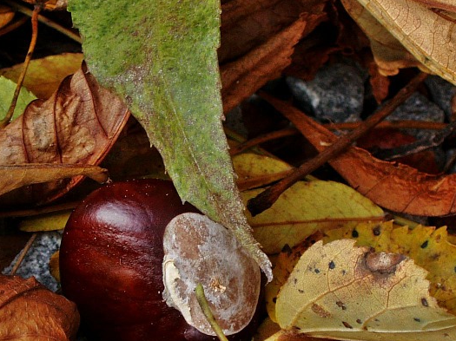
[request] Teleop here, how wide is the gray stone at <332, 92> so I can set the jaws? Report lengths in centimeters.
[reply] 1.3
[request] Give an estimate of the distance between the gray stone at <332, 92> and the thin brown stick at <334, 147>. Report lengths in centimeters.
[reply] 1.6
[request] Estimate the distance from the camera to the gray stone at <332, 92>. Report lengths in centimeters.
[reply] 21.9
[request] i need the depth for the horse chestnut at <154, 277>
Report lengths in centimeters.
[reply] 18.5
